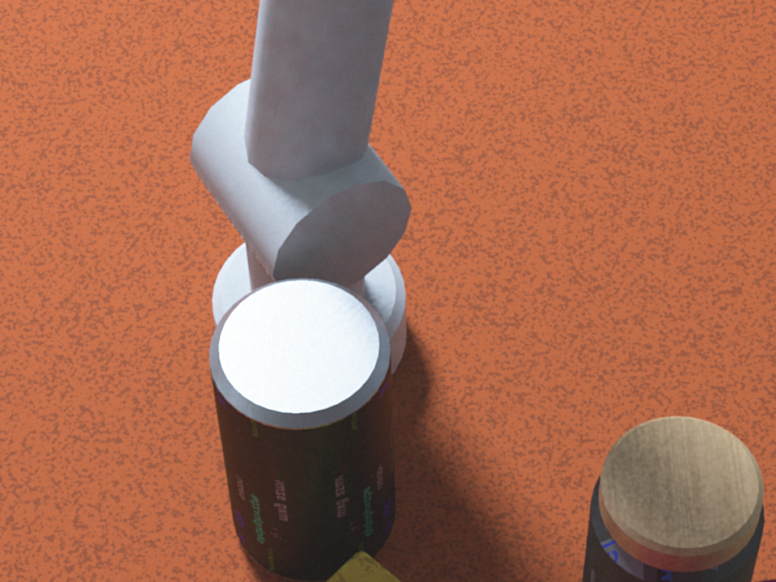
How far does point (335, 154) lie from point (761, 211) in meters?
0.249

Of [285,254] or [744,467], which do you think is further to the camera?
[285,254]

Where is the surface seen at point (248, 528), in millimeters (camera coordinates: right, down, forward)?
(-54, 93, 868)

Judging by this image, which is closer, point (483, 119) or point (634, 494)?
point (634, 494)

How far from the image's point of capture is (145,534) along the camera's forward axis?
90.1 centimetres

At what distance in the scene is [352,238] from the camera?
85.4cm

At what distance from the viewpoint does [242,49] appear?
3.459 feet

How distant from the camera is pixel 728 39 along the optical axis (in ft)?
3.453

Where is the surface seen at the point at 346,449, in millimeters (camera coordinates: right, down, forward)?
(-15, 58, 809)

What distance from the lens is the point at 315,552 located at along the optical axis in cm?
86.3

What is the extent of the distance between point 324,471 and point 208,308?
0.559 feet

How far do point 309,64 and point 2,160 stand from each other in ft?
0.895

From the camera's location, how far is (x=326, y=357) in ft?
2.633

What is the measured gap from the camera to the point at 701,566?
0.752 m

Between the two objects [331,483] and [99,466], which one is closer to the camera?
[331,483]

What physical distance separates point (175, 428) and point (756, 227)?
0.894ft

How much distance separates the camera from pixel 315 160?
826 millimetres
